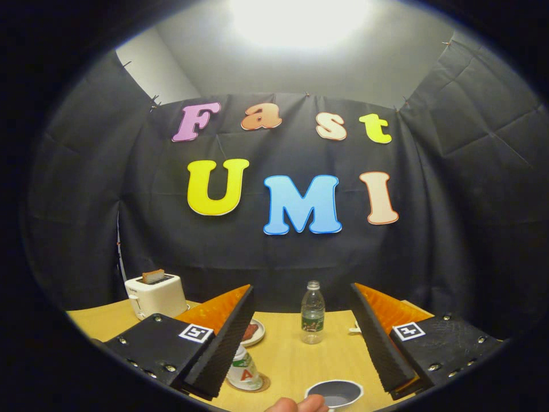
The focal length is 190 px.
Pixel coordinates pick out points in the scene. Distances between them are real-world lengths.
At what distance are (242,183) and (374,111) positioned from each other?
0.903 metres

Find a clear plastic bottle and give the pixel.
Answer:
(312, 312)

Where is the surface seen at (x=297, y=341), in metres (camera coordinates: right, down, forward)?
(0.038, 0.376, 0.338)

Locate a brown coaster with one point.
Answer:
[265, 384]

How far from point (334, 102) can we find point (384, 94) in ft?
2.311

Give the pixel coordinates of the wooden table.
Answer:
[288, 357]

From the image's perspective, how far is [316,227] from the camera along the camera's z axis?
72.2 cm

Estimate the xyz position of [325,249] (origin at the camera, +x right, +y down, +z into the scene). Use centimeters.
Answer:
(19.8, 19.8, 69.9)

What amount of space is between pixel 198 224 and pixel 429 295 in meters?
1.080

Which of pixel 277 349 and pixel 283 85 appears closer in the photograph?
pixel 277 349

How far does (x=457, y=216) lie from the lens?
517 millimetres

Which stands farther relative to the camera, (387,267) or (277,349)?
(387,267)

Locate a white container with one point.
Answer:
[243, 373]

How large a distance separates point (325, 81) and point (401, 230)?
139.4 centimetres

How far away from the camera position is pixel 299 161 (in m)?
0.803

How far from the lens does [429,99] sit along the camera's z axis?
0.623 meters

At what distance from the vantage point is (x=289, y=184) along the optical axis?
77.4 cm

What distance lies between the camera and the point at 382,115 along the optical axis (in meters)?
0.861

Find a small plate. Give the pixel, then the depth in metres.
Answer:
[254,332], 0.370 metres

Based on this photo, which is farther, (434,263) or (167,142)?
(167,142)

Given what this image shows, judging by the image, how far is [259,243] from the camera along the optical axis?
0.717m

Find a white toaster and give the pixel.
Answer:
(155, 294)

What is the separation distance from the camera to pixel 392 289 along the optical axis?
635 mm
